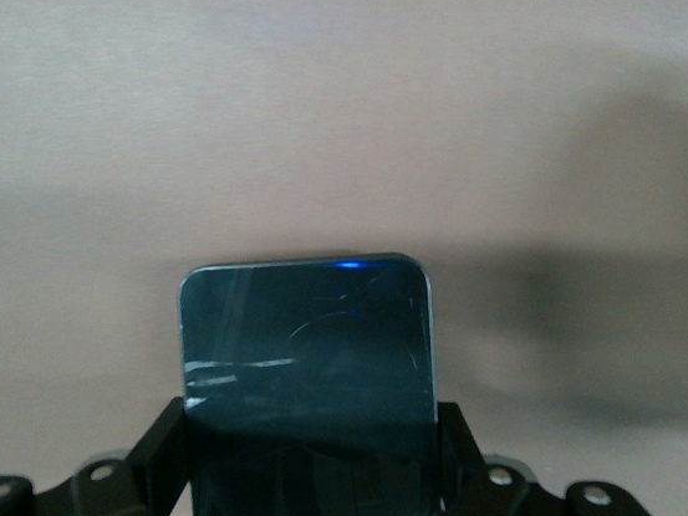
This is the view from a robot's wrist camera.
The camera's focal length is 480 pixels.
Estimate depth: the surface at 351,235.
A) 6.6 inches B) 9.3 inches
A) 6.6 inches
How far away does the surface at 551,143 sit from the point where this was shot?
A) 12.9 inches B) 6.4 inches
B) 6.4 inches
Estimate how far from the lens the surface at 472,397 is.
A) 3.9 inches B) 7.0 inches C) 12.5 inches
B) 7.0 inches
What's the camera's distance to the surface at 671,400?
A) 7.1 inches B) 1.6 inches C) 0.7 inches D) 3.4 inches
A) 7.1 inches
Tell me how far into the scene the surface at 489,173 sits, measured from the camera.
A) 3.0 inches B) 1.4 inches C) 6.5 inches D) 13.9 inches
C) 6.5 inches
